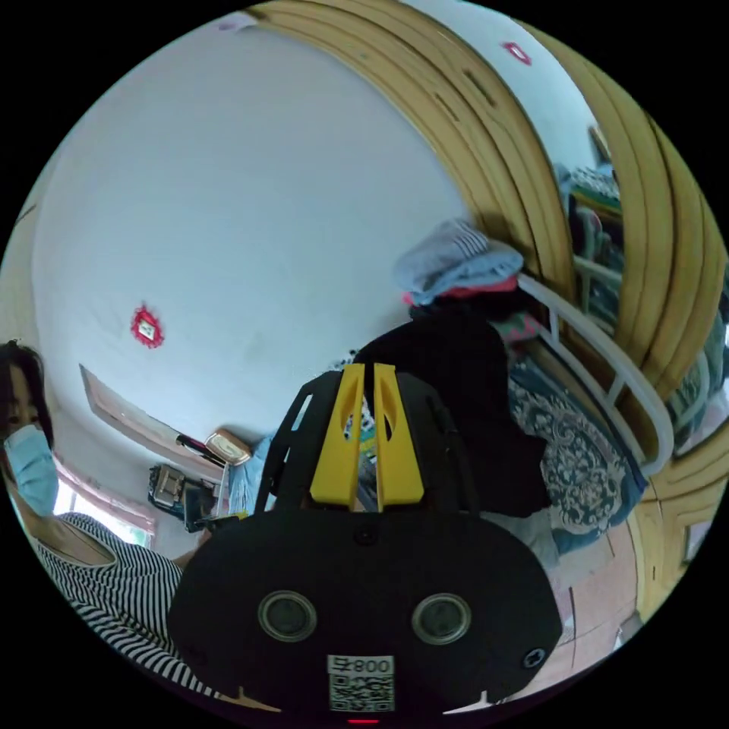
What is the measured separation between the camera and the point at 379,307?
128.4 centimetres

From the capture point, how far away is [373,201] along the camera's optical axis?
84.8cm

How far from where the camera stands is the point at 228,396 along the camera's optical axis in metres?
1.638

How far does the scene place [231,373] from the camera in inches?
58.01

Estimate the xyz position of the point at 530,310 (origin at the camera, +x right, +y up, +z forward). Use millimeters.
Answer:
(685, 258, 730)

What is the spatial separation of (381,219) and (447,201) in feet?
1.211

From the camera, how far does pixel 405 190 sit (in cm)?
81.8

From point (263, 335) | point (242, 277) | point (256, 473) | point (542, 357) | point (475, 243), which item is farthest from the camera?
point (256, 473)

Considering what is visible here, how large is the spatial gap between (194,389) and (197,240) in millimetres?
1290

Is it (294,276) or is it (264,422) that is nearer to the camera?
(294,276)

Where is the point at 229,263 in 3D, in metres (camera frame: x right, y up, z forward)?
(-0.763, 0.590, 0.946)

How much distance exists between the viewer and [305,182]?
2.437 feet

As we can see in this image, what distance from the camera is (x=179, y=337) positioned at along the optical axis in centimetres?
117.5

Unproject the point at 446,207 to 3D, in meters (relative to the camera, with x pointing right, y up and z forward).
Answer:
(0.411, 0.853, 0.881)

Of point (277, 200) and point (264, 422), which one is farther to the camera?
point (264, 422)

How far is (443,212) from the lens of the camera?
89.9 centimetres

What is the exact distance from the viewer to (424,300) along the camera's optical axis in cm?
72.1

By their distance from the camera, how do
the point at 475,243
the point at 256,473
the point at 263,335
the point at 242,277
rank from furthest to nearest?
the point at 256,473 → the point at 263,335 → the point at 242,277 → the point at 475,243

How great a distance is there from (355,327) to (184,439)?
2560 mm

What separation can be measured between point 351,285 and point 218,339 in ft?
3.237

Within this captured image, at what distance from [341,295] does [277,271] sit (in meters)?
0.389

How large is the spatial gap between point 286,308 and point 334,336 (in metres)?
0.356
